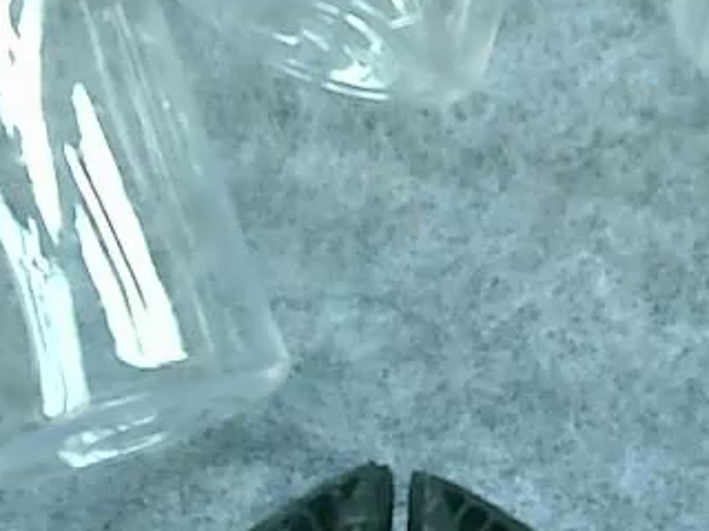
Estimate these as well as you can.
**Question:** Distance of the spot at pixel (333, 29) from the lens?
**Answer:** 148 mm

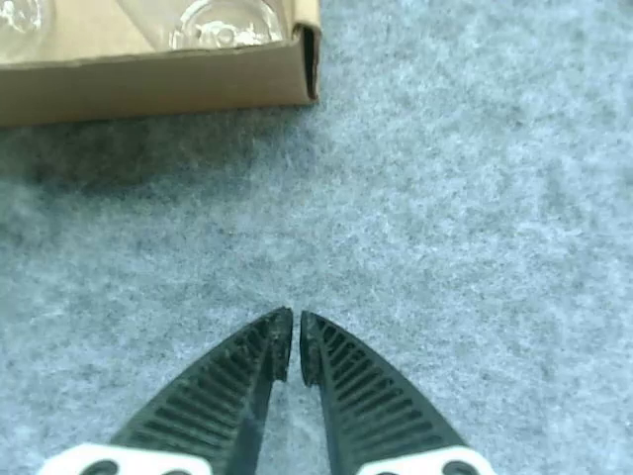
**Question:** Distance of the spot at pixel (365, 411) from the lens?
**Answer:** 90 mm

